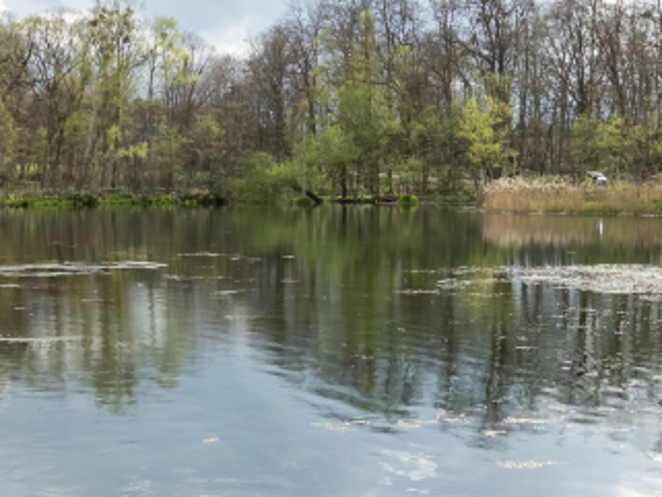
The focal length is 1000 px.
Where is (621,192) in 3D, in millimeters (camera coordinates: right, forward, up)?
(13961, 48154, 2670)

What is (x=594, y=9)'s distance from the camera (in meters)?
56.0

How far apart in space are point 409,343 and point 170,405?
4.41 meters

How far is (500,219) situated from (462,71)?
20017 millimetres

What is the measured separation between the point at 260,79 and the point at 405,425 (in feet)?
214

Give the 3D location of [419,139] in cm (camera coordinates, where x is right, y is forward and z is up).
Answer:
(564, 6374, 694)

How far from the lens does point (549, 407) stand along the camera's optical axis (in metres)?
9.66

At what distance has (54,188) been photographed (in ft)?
223

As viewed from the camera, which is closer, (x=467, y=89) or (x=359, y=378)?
(x=359, y=378)

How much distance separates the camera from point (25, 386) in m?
10.5

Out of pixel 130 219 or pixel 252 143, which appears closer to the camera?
pixel 130 219

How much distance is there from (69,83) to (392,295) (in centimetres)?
5649

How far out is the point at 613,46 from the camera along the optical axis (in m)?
54.8

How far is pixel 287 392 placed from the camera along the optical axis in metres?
10.3

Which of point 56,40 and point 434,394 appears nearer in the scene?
point 434,394

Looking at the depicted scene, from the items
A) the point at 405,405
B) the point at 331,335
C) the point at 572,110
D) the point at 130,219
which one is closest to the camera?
the point at 405,405

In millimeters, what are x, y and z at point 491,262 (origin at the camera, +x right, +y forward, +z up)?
(3980, 24783, -357)

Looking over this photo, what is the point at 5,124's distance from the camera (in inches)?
2442

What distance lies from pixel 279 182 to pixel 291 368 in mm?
55635

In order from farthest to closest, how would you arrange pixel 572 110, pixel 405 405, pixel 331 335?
pixel 572 110, pixel 331 335, pixel 405 405

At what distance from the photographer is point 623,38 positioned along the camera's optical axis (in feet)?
190

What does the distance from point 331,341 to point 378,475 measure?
6133 millimetres

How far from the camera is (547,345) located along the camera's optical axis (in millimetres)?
13081
